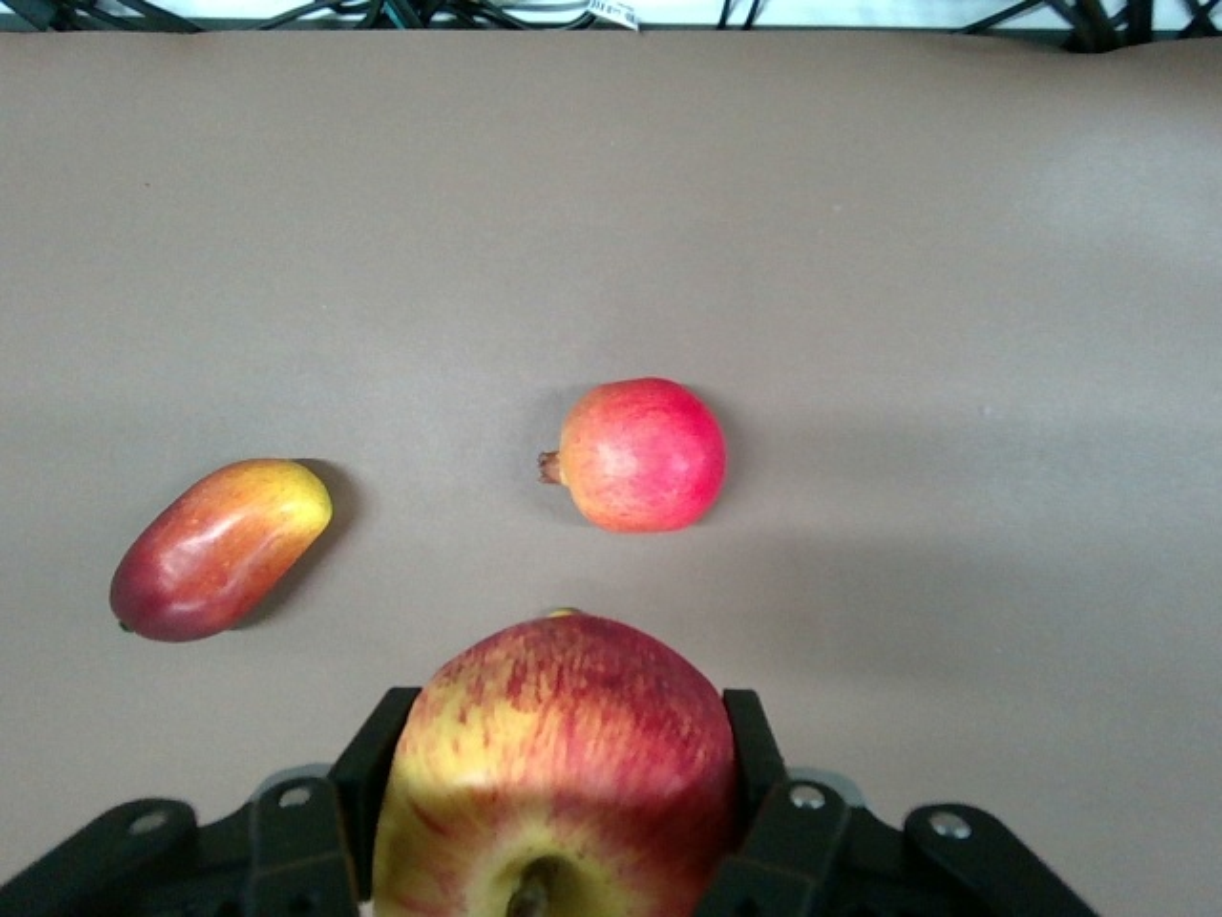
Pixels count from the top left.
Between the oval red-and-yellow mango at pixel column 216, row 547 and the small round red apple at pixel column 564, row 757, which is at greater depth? oval red-and-yellow mango
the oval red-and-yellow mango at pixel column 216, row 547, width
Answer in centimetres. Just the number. 6.2
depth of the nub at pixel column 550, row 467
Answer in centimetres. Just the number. 35.0
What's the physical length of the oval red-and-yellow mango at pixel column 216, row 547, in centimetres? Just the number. 11.2
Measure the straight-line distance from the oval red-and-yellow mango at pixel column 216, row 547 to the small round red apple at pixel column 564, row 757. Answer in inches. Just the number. 11.5
